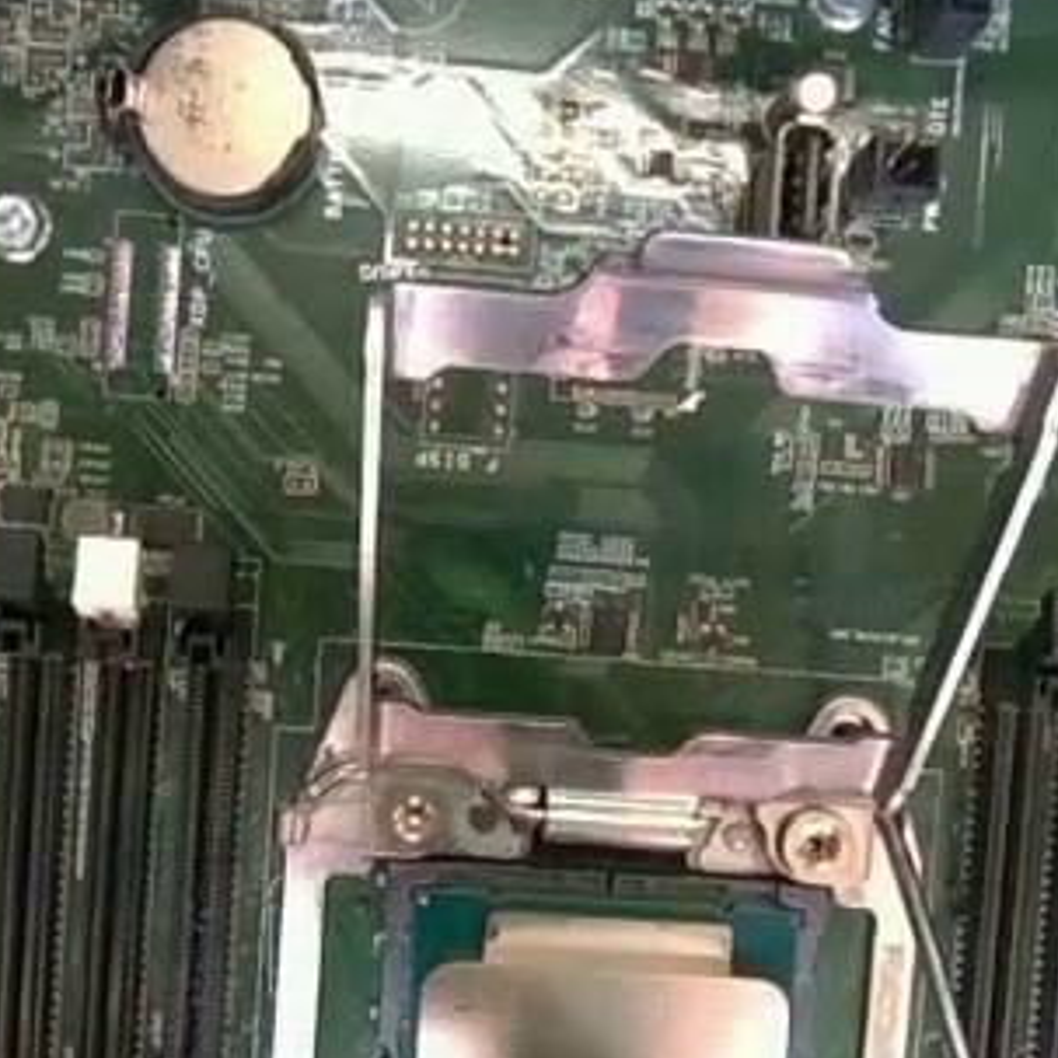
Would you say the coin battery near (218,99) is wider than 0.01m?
yes
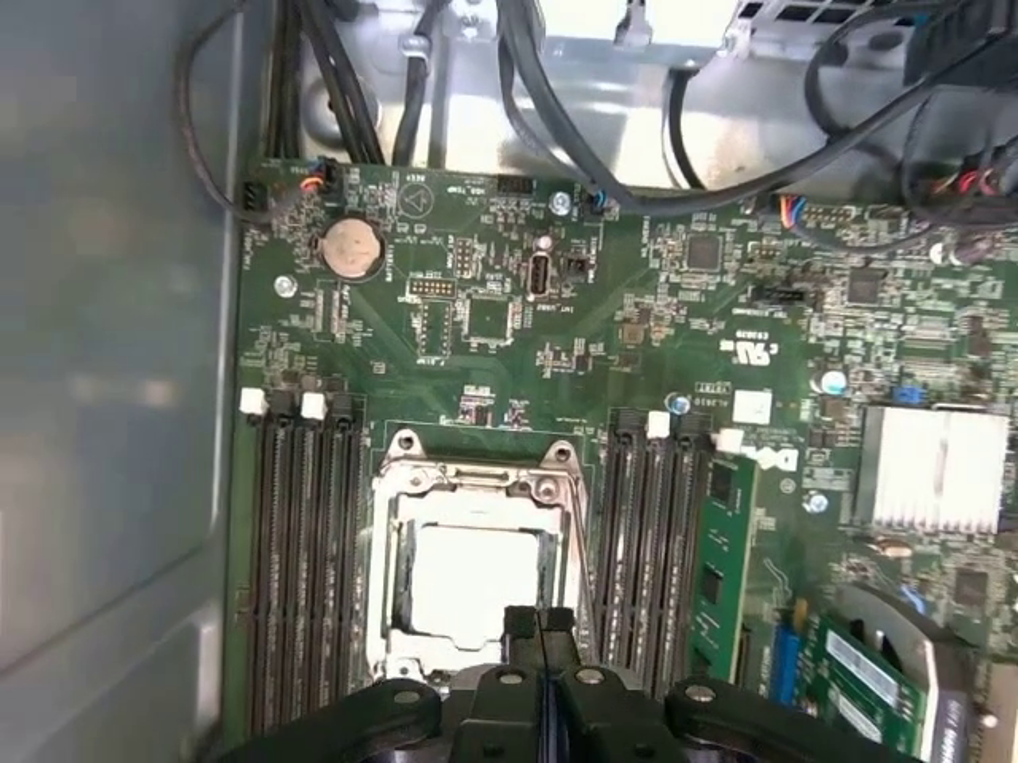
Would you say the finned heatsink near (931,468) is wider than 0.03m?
yes
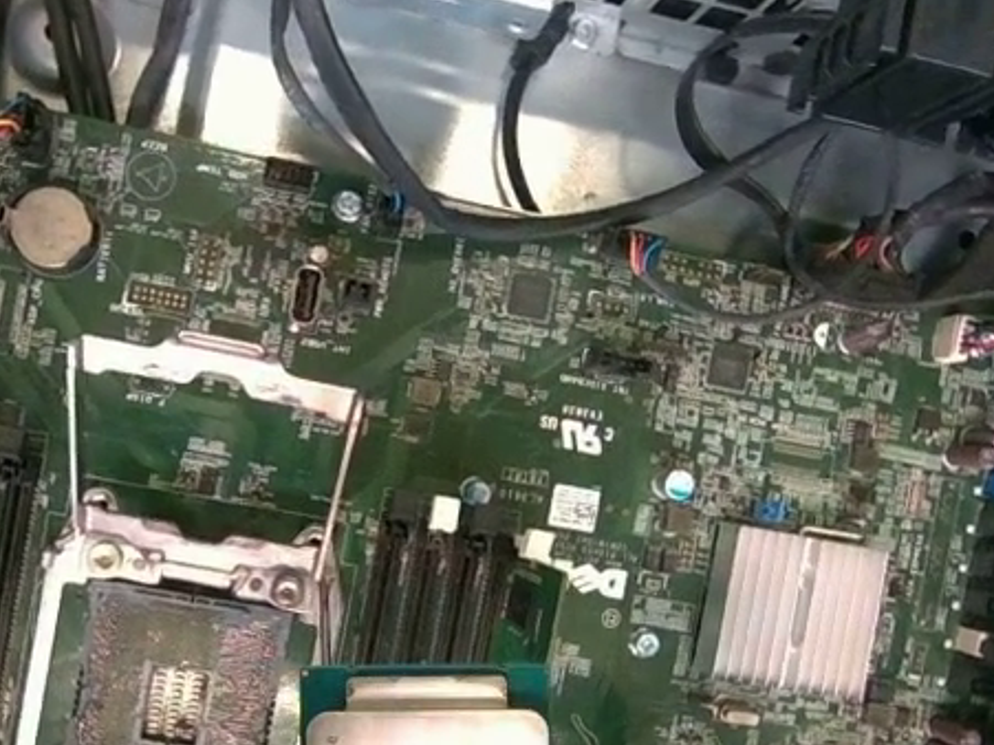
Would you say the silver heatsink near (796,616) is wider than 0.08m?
no
